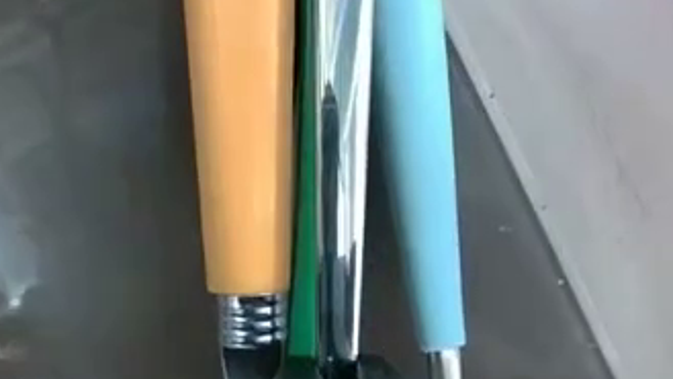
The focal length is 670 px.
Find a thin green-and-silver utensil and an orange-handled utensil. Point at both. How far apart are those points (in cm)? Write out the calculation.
Thin green-and-silver utensil: pixel (309, 160), depth ~ 10.7 cm
Orange-handled utensil: pixel (238, 101), depth ~ 10.2 cm
Offset across the image ~ 1.4 cm
Depth offset = 10.7 - 10.2 = 0.5 cm
Distance = sqrt(offset across the image**2 + depth offset**2) = sqrt(1.4**2 + 0.5**2) = 1.5 cm
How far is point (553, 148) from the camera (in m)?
0.142
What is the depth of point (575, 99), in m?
0.143
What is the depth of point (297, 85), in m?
0.108
